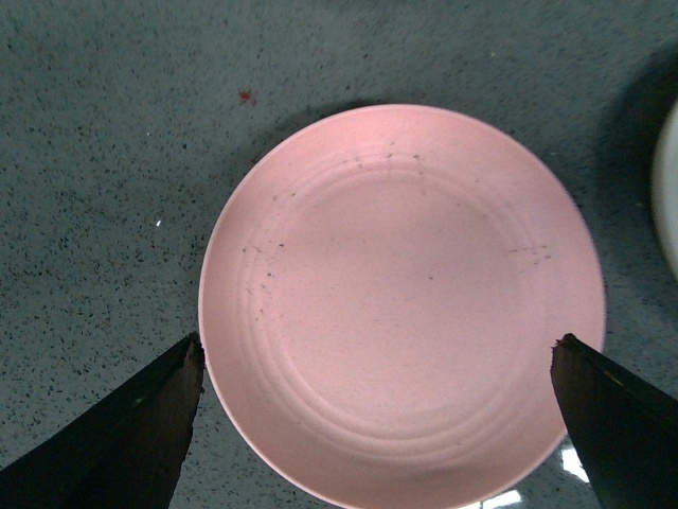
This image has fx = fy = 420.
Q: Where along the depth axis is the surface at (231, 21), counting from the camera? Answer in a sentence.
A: I'd say 27.5 cm.
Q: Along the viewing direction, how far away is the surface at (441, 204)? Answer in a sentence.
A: It's 26.5 cm away.
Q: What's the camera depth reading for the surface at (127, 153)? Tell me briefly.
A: 26.0 cm or so.
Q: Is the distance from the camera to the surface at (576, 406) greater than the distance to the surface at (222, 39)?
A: Nope.
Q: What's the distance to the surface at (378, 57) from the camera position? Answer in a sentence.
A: I'd estimate 27.8 cm.
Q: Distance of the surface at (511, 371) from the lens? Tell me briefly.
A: Close to 24.6 cm.
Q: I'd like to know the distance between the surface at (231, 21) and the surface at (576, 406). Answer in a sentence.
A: I get 29.0 cm.
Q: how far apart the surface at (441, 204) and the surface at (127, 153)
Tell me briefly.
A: approx 19.7 cm
